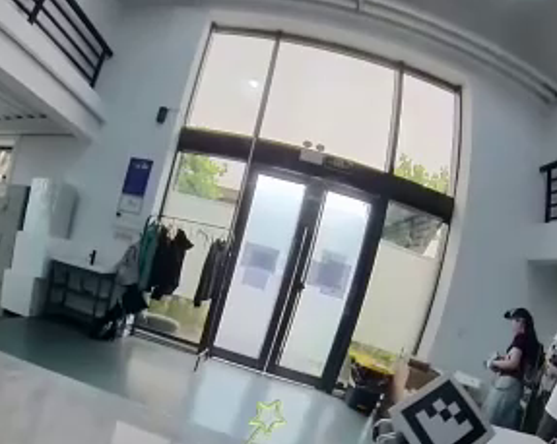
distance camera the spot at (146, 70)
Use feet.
11.6 ft
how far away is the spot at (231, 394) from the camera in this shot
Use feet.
7.9 ft
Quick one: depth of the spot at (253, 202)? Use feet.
11.9 ft
